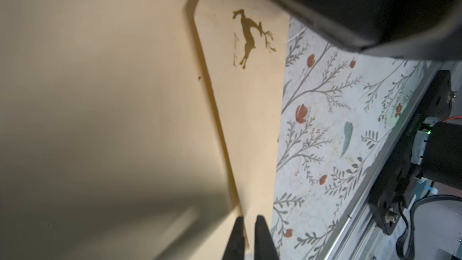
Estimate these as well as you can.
Which direction, left or right, in the image should the envelope at <137, 46> be carried to place it onto the small gold deer at <248, 23>? Format: JSON
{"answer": "right"}

To set a sponge in the opposite half of the image from the envelope at <137, 46>, should the robot put it in the left or right half? Format: JSON
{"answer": "right"}

